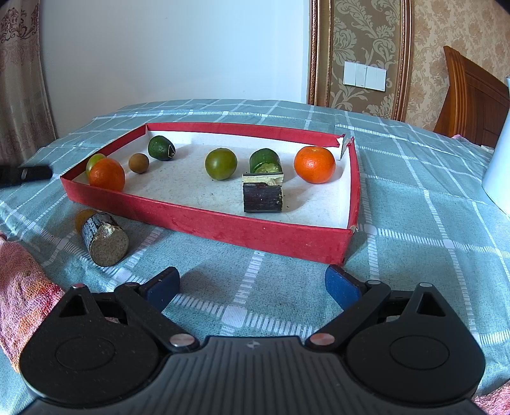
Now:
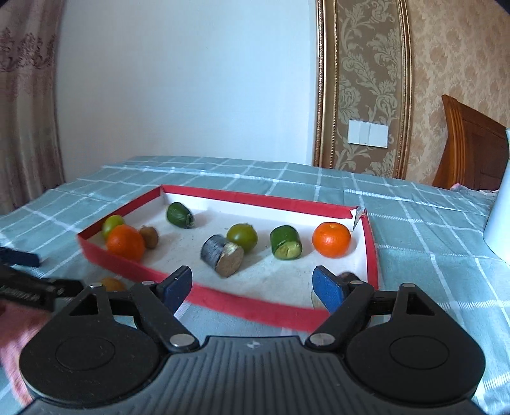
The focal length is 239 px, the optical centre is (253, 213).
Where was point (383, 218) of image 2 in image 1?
[375, 152]
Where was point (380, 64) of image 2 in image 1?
[377, 9]
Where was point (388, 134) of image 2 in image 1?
[386, 78]
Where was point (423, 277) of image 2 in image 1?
[414, 210]
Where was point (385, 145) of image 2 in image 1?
[382, 89]
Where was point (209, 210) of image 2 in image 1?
[192, 143]
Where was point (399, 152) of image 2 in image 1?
[398, 96]
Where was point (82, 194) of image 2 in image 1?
[72, 145]
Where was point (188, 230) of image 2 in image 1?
[169, 161]
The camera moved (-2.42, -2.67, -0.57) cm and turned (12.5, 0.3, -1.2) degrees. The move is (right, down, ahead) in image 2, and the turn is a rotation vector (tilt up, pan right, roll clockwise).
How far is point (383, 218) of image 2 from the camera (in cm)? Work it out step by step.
In image 1: (375, 152)
Lens distortion: too large to triangulate
Estimated depth ≈ 35.9 cm
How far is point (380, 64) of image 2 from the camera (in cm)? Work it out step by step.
In image 1: (377, 9)
Lens distortion: too large to triangulate
Estimated depth ≈ 68.0 cm
